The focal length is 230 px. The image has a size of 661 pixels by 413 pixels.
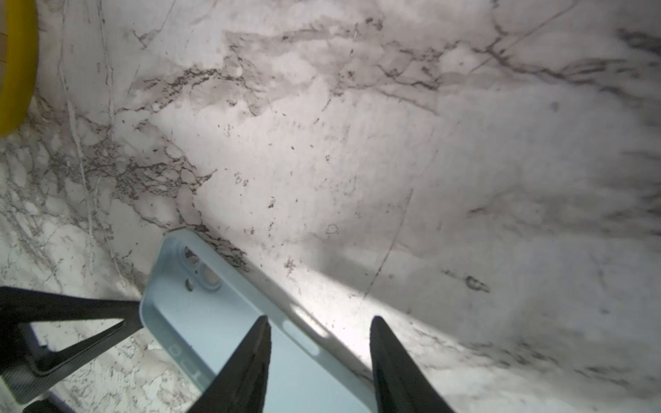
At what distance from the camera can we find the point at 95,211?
178 mm

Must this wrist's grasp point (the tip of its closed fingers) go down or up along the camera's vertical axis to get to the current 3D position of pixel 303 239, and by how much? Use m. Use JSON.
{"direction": "up", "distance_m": 0.031}

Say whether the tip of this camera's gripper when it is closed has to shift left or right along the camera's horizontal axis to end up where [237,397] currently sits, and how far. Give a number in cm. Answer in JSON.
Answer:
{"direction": "left", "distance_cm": 2.1}

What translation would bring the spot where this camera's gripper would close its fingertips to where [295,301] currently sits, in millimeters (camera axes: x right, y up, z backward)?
(-13, -1, -30)

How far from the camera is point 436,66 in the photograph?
0.308 ft

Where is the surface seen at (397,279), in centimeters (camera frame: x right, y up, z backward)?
(3.5, -3.5, -10.5)

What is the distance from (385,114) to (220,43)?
99 millimetres

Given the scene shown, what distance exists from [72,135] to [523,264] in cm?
29.7

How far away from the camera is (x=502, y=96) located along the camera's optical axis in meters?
0.09

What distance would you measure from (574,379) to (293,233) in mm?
124

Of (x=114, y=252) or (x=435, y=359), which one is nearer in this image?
(x=435, y=359)

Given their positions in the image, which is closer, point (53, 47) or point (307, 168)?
point (307, 168)

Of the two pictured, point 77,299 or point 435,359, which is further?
point 77,299

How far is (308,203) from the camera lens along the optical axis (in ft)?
0.39

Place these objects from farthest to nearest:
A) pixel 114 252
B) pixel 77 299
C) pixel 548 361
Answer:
pixel 114 252
pixel 77 299
pixel 548 361

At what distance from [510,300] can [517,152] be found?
54 millimetres

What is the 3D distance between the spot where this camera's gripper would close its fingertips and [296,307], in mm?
33

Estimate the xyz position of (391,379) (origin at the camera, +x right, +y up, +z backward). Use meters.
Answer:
(0.021, -0.050, -0.068)

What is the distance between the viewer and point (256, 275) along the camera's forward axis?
5.18 inches

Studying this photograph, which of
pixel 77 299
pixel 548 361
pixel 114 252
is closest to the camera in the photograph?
pixel 548 361

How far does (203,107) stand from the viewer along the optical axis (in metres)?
0.14

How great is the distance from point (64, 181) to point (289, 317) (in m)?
0.22

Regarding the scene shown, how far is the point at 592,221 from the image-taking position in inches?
3.20

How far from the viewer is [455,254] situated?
3.80 inches

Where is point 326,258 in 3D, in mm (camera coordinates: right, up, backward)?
(3, -28, -117)

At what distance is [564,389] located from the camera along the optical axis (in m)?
0.09
